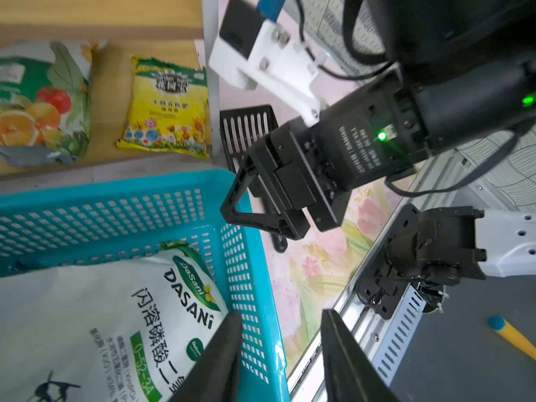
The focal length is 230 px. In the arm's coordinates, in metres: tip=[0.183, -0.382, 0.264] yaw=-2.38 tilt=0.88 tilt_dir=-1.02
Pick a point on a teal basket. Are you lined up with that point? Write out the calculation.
Teal basket: at (92, 223)
Spot straight below the gripper: (239, 302)
Error right in the picture ~ -0.173 m
Error up in the picture ~ 0.079 m
Picture right, in the arm's axes = (cos(yaw), sin(yaw)) = (cos(-2.38), sin(-2.38)) = (-0.724, -0.690)
Picture up, in the arm's axes = (-sin(yaw), cos(yaw)) = (0.690, -0.724)
Move = error right * picture right + error up * picture up = -0.173 * (-0.724, -0.690) + 0.079 * (0.690, -0.724) = (0.180, 0.062) m
Target = tip + move = (0.183, -0.382) + (0.180, 0.062) = (0.363, -0.320) m
Length of the move = sqrt(0.180**2 + 0.062**2) = 0.190 m
Lined up (within 0.02 m)? 0.190 >= 0.02, so no
